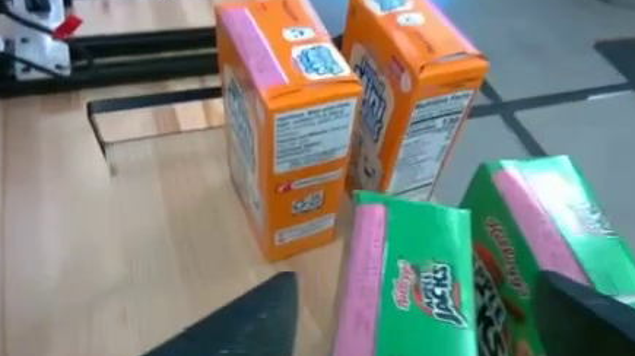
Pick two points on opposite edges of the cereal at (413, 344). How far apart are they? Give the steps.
True size ≈ 4.0 cm
Edge pixels: (336, 333), (479, 354)
Size in the image = √((479 − 336)² + (354 − 333)²) = 145 px
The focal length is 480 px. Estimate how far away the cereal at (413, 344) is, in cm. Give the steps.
Distance = focal length × true size / size in the image = 480 × 4.0 / 145 = 13.2 cm
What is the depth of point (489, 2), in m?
2.57
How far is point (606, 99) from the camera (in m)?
2.17
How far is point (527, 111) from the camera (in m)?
2.03
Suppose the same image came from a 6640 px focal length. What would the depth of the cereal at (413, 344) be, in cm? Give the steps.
Distance = focal length × true size / size in the image = 6640 × 4.0 / 145 = 183.2 cm
